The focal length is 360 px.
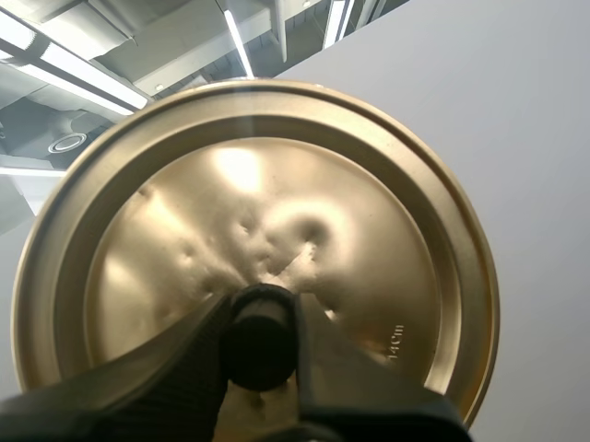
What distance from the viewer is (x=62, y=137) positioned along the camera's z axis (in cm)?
238.3

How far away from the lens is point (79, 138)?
8.231 ft

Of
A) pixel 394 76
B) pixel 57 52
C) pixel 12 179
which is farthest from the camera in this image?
pixel 12 179

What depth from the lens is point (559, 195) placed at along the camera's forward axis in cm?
32.5

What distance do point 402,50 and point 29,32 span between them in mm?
1730

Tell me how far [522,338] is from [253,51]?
98.27 inches

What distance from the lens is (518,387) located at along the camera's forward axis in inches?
12.92

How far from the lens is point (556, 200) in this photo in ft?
1.067

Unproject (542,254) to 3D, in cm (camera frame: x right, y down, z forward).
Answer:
(22.0, 3.2, 32.4)

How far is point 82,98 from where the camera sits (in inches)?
89.87

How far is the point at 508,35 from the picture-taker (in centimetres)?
30.6

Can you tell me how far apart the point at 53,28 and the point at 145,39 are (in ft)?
1.355

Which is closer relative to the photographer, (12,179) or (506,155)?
(506,155)

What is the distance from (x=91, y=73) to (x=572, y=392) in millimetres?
2179

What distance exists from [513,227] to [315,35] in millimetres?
2446

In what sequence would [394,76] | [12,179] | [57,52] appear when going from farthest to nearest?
[12,179]
[57,52]
[394,76]

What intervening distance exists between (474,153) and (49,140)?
8.982ft

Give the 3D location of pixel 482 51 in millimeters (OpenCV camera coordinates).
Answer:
(156, -146, 307)

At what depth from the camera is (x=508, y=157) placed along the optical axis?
324 mm

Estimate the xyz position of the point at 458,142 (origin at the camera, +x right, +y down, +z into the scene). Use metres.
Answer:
(0.139, -0.069, 0.316)

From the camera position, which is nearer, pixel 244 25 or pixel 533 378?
pixel 533 378

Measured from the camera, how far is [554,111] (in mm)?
316
